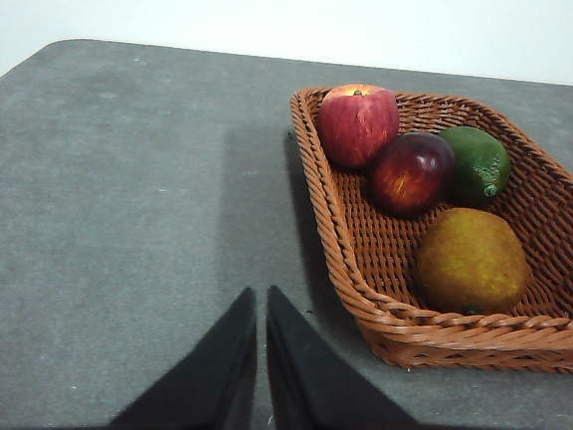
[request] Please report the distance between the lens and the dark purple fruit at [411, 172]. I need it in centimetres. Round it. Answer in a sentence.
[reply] The dark purple fruit at [411, 172] is at a depth of 32 cm.
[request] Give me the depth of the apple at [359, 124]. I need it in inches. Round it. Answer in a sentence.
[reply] Along the camera's viewing axis, the apple at [359, 124] is 14 in out.
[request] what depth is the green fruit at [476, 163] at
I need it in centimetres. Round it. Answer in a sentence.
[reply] In this image, the depth of the green fruit at [476, 163] is roughly 35 cm.
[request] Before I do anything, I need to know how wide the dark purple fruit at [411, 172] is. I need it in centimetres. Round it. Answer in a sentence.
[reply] The dark purple fruit at [411, 172] measures 7 cm across.
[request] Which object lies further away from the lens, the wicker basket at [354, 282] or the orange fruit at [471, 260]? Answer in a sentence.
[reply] From the camera's viewpoint, the farther of the wicker basket at [354, 282] and the orange fruit at [471, 260] is the orange fruit.
